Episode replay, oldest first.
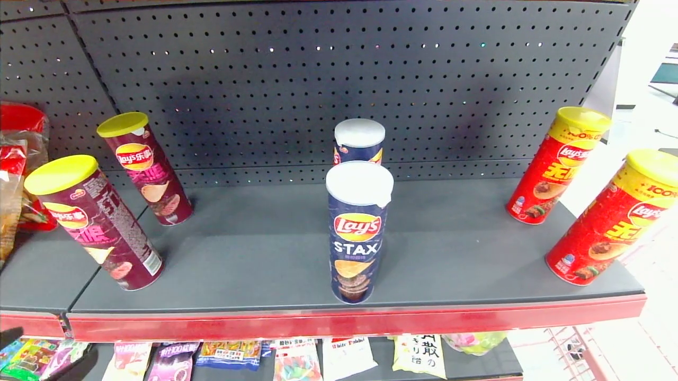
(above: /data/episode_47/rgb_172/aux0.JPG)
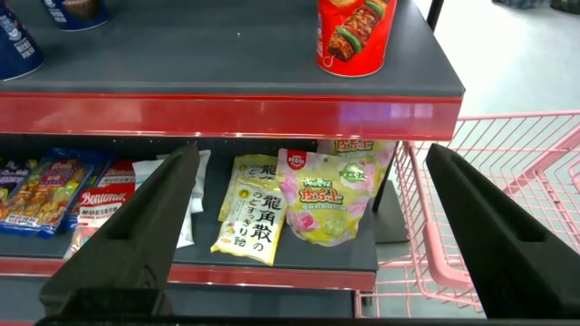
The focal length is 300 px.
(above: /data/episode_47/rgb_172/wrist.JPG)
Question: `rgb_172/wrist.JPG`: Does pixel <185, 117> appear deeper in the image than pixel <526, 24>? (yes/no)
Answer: No.

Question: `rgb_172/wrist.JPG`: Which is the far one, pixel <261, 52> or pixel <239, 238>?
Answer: pixel <239, 238>

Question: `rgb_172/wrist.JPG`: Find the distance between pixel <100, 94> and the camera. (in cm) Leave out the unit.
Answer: 26.7

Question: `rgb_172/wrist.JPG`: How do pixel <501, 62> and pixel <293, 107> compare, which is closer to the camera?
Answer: pixel <293, 107>

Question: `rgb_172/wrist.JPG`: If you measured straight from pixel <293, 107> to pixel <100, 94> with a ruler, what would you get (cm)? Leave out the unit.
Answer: 17.7

